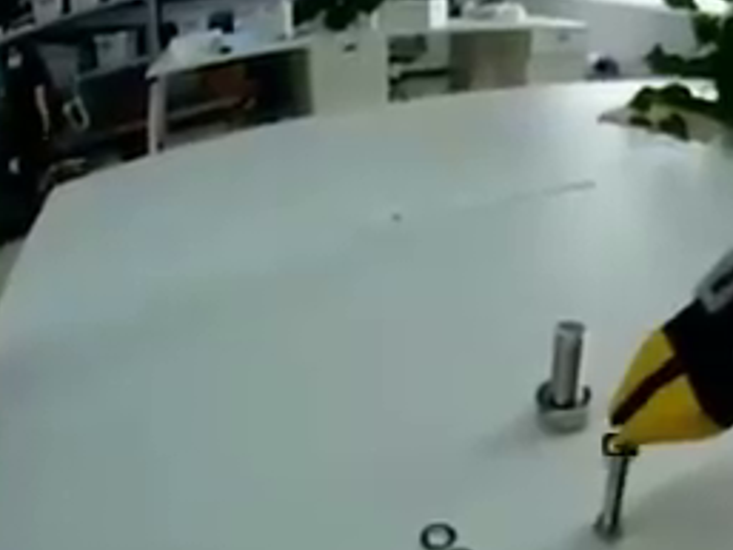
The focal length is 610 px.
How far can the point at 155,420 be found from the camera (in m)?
0.41

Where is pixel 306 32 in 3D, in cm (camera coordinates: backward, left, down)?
(-337.7, 42.8, -142.0)

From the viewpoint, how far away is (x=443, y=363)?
1.397 feet

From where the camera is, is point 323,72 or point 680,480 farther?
point 323,72

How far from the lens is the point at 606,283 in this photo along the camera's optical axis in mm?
498

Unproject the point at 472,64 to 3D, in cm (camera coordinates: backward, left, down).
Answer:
(-388.3, -63.2, -143.7)

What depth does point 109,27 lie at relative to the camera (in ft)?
15.98

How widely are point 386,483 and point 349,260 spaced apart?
0.29 metres

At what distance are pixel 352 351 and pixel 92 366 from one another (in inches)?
9.45

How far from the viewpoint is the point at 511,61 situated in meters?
3.43

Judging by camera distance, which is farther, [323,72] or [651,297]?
[323,72]

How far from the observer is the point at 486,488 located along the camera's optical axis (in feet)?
1.04

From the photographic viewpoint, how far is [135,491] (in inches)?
13.90

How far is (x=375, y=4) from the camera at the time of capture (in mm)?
3346

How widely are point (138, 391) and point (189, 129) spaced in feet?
15.50

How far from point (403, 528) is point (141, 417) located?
0.23 meters

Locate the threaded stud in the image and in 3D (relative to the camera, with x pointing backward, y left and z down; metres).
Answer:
[614,488], at (-0.259, -0.117, 0.103)

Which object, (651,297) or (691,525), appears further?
(651,297)
